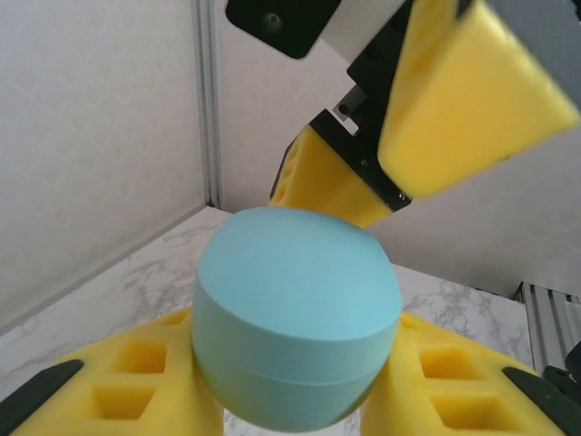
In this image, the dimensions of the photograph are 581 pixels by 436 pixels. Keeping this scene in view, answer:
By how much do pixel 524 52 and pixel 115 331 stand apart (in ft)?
1.929

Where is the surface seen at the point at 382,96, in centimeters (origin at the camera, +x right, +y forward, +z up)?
(4.2, 15.9, 5.4)

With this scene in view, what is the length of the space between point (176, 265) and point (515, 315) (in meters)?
0.614

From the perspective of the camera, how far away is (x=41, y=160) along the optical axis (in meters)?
0.527

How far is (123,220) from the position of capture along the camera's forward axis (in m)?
0.709

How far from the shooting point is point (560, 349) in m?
0.544

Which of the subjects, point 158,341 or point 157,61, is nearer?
point 158,341

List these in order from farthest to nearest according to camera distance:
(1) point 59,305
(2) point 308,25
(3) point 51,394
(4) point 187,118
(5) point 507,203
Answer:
(4) point 187,118 > (5) point 507,203 > (1) point 59,305 > (2) point 308,25 > (3) point 51,394

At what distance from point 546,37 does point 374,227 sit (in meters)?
0.724

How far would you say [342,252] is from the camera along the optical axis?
0.217ft

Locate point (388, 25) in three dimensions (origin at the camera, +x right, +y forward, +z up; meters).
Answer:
(0.039, 0.138, 0.075)

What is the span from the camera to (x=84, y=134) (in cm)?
58.0

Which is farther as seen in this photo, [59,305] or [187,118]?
[187,118]

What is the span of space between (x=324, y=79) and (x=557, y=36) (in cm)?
66.3

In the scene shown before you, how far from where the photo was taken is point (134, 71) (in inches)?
24.98

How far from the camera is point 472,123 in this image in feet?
0.245

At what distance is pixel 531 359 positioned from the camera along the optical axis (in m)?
0.524

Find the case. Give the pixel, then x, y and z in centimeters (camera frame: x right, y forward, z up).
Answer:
(295,327), at (0.1, 5.3, -1.7)
